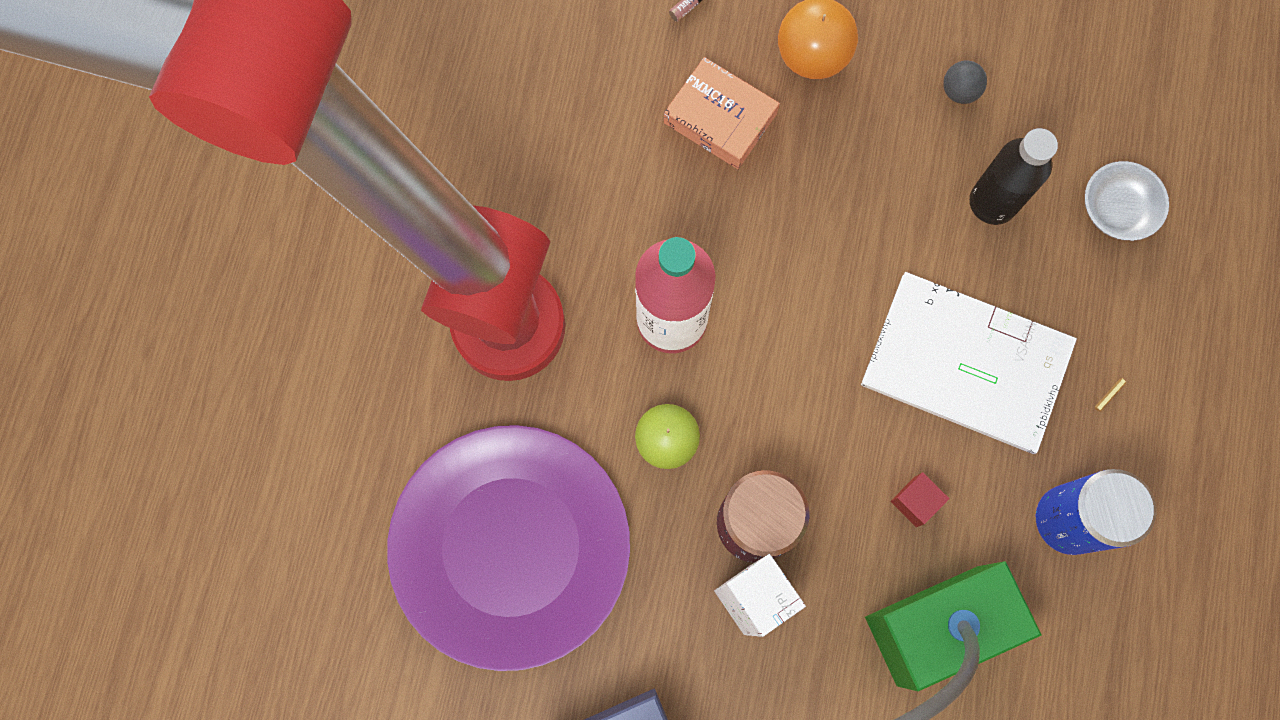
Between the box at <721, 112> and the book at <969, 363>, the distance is 35cm.
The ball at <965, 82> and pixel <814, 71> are 15cm apart.
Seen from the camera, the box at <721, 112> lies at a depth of 118cm.
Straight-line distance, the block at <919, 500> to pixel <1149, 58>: 53cm.
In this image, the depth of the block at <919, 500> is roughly 109cm.
